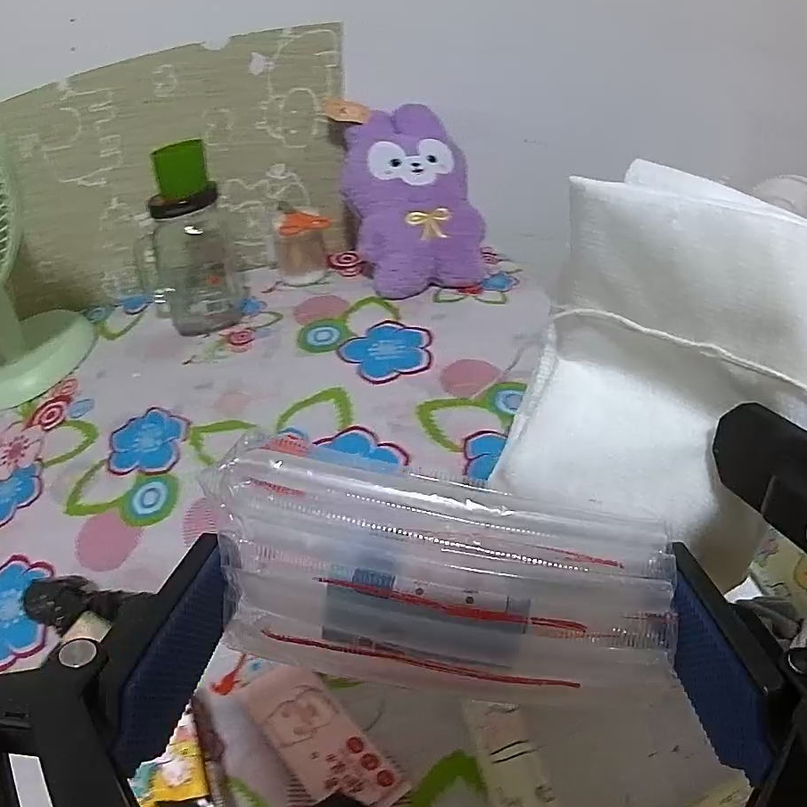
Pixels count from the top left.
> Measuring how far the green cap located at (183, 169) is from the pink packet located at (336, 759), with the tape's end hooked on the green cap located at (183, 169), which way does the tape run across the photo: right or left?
right
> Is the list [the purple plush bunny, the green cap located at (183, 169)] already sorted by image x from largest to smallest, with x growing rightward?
yes
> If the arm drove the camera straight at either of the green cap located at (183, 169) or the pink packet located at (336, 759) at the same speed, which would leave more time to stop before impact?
the green cap
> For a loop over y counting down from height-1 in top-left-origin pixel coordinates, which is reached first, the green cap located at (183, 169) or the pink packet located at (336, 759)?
the pink packet
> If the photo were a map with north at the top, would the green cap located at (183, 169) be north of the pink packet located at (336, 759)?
yes
